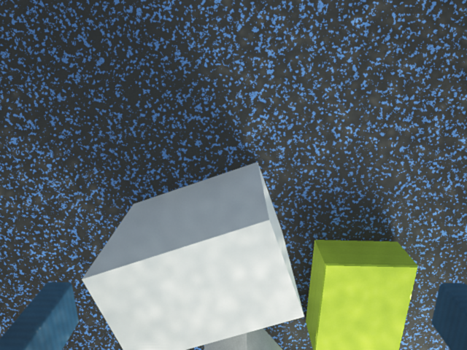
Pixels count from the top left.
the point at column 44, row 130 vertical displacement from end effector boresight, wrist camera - 16 mm up.
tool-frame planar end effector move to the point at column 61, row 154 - 106 mm left, 2 mm up.
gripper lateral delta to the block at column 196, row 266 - 20 mm left.
